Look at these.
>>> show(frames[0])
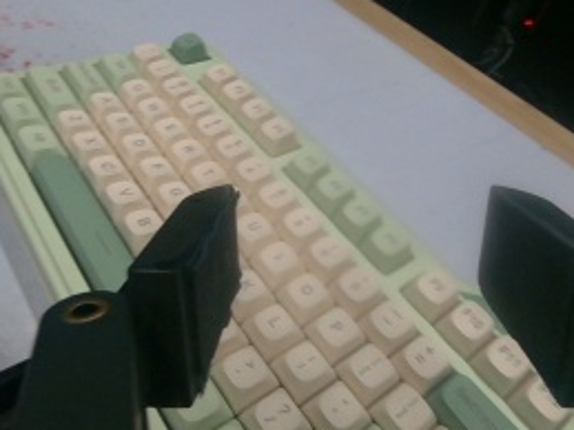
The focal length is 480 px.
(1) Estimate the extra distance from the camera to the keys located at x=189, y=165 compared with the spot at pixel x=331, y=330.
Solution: How much farther the keys located at x=189, y=165 is than the spot at pixel x=331, y=330 from the camera: 5.1 cm.
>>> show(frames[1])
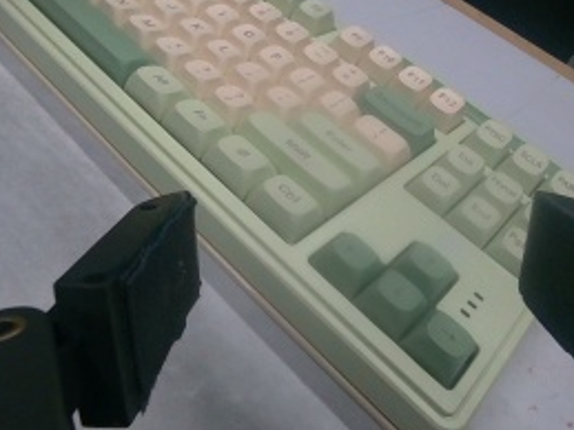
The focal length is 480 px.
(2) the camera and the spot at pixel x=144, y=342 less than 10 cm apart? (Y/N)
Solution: Y
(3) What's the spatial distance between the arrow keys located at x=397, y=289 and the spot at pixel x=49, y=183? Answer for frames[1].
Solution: As the crow flies, the arrow keys located at x=397, y=289 to the spot at pixel x=49, y=183 is 12.6 cm.
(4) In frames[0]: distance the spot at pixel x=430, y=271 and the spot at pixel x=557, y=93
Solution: A string stretched from the spot at pixel x=430, y=271 to the spot at pixel x=557, y=93 would measure 168.1 cm.
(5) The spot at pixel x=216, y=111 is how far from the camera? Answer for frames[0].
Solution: From the lens, the spot at pixel x=216, y=111 is about 25.6 cm away.
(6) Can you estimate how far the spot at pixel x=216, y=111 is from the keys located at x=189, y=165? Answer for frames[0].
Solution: The real-world distance between the keys located at x=189, y=165 and the spot at pixel x=216, y=111 is approximately 4.2 cm.
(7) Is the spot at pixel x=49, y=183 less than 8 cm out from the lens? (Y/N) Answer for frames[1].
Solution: N
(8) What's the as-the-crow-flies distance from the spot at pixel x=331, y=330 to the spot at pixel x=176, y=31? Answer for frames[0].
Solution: The direct distance between the spot at pixel x=331, y=330 and the spot at pixel x=176, y=31 works out to 29.0 cm.
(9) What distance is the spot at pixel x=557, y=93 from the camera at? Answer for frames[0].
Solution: The spot at pixel x=557, y=93 appears at a camera distance of 157.0 cm.
